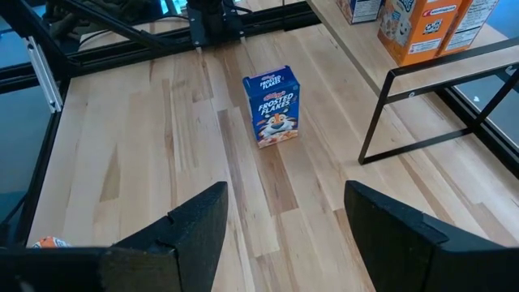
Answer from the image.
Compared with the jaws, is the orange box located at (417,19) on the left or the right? Right, as far as I can tell.
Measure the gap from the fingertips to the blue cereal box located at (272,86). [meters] About 0.270 m straight-line.
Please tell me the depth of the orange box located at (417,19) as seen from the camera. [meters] Looks like 0.275 m.
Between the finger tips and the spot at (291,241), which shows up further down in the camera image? The spot at (291,241) is further down in the camera image.
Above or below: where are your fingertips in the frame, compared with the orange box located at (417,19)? The fingertips appear below the orange box located at (417,19) in the frame.
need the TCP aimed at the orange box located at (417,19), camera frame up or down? Go up to aim at the orange box located at (417,19).
